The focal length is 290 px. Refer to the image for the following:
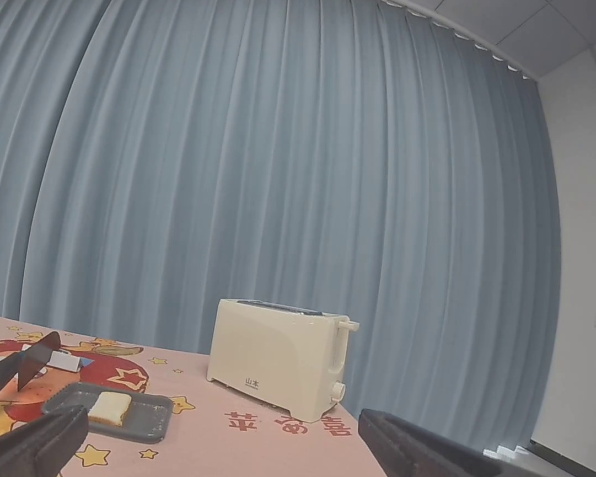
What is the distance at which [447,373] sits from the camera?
1405 mm

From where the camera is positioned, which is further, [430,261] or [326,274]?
[430,261]

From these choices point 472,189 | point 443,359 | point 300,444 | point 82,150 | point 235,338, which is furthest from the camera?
point 472,189

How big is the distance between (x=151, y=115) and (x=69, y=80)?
520 mm

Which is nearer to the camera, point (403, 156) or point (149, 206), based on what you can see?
point (149, 206)

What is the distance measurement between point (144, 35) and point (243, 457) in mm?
1766

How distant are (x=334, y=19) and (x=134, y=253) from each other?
1686 millimetres

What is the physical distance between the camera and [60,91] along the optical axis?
1006 mm

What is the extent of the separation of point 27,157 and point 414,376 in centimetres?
216.4

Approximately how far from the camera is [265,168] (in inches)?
48.87

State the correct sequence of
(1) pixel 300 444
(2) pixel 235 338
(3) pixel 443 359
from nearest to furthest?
1. (1) pixel 300 444
2. (2) pixel 235 338
3. (3) pixel 443 359

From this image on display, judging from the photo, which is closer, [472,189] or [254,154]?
[254,154]

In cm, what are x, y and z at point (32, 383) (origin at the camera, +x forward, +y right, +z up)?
(25.9, -36.9, -20.4)

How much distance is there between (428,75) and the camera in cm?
162.0

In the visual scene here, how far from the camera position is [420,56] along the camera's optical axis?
5.374 ft

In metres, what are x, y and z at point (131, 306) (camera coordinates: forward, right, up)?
(1.027, -0.682, -0.276)

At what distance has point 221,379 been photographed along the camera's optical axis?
0.454 m

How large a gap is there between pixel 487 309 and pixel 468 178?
729 mm

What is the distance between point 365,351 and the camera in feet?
4.210

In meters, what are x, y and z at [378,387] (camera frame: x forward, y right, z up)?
(1.279, 0.413, -0.694)

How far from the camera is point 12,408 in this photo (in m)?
0.189

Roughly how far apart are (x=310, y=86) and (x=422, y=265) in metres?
1.023

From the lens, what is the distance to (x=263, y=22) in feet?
4.576
